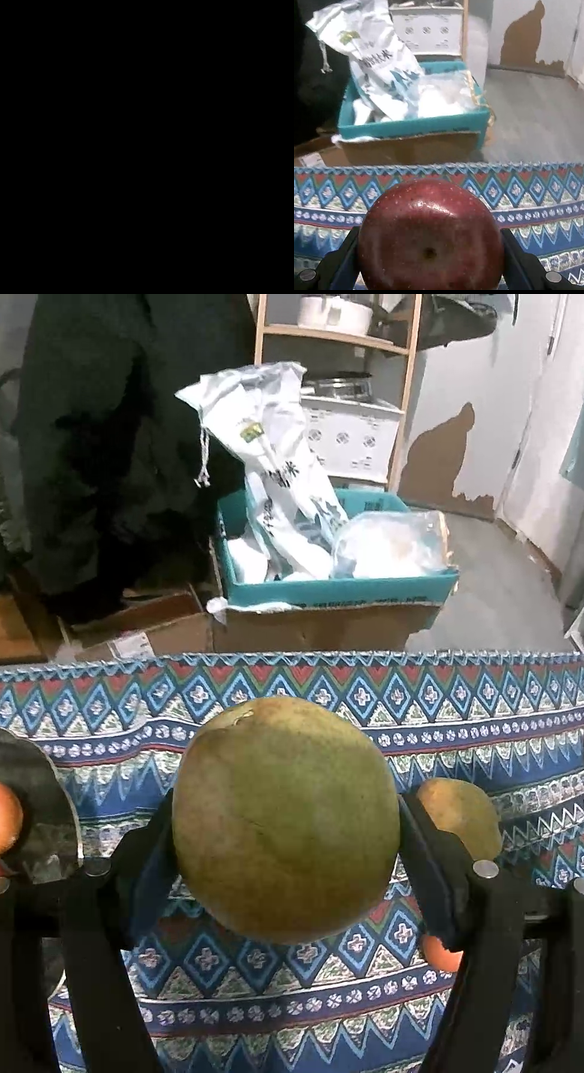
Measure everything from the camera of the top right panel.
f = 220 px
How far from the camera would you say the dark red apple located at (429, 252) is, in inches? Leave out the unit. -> 3.1
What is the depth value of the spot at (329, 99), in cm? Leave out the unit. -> 60.5
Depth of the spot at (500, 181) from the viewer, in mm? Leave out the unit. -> 329
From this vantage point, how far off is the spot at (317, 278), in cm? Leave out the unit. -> 6.2
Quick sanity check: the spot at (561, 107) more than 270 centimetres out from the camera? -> no
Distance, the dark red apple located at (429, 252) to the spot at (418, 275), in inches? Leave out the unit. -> 0.4
